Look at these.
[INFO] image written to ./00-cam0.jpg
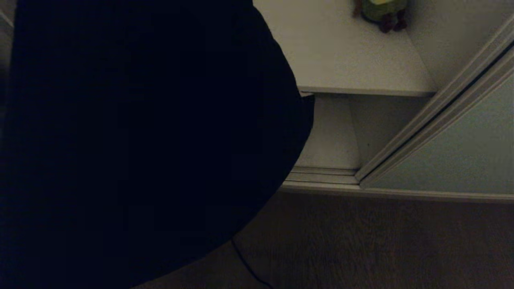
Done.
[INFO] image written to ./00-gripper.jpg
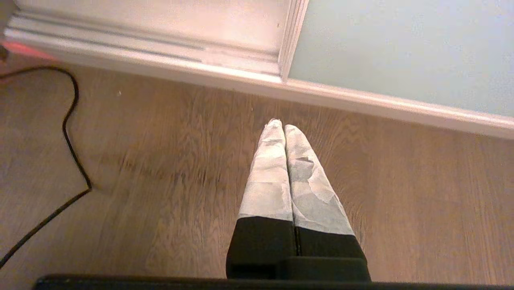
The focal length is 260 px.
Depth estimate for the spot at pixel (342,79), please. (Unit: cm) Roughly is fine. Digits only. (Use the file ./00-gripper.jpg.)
68
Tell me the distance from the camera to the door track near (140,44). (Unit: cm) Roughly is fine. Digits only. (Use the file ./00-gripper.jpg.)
73
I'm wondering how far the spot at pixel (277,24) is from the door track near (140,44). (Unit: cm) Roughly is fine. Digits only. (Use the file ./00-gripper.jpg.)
40
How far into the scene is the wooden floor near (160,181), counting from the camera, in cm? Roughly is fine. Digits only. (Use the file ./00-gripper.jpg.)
69
